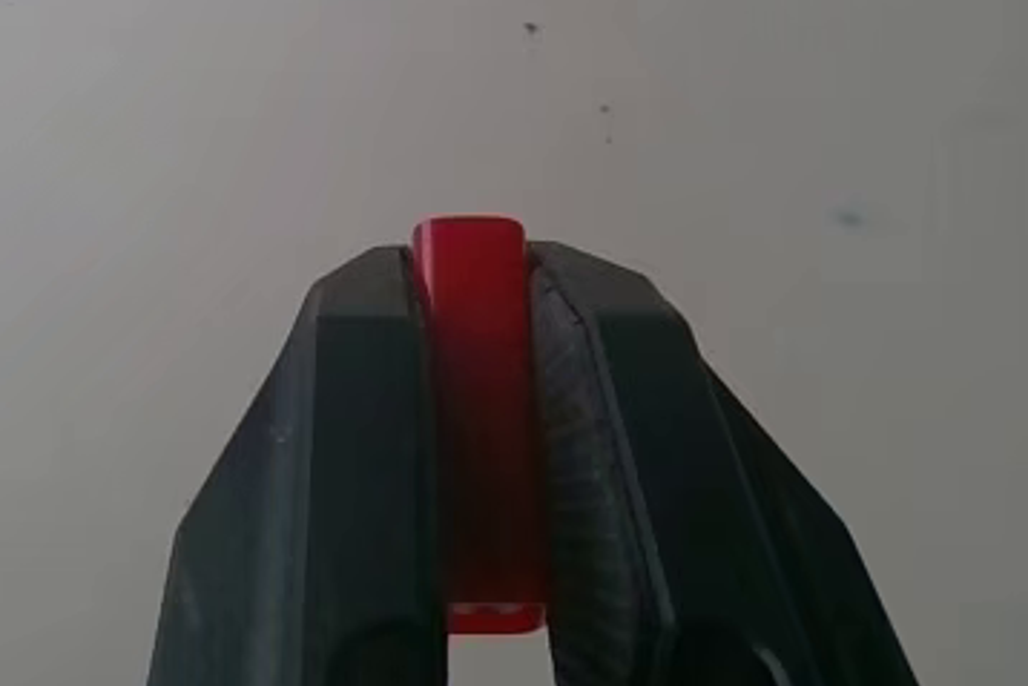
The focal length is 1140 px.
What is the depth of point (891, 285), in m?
0.193
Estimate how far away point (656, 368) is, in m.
0.073
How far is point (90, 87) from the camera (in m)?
0.243
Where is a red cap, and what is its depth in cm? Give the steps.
Position in the image: (475, 365)
Edge pixels: (469, 217), (492, 633)
Apparent size = sqrt((492 - 469)**2 + (633 - 217)**2) = 417 px
Actual size ~ 3.2 cm
Depth = focal length * actual size / apparent size = 1140 * 3.2 / 417 = 8.7 cm
